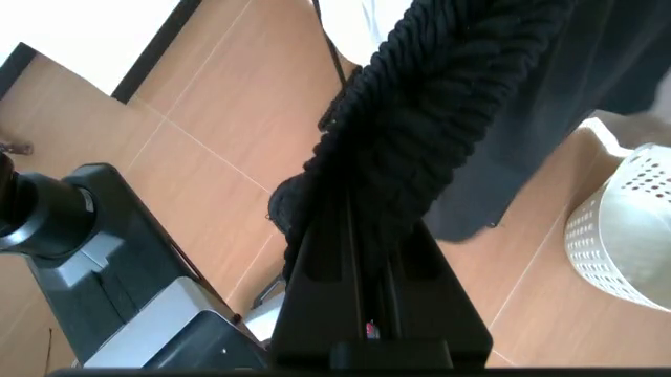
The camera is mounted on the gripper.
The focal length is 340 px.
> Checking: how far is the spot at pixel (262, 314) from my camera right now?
1.05 m.
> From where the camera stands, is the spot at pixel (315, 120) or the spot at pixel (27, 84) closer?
The spot at pixel (315, 120).
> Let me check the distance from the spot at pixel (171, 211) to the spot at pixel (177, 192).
0.09 m.
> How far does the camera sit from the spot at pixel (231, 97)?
1.61 m.
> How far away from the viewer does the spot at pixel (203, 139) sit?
1.59 m.
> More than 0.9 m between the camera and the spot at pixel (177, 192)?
Yes.
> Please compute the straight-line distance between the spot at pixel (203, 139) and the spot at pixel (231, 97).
0.24 m.
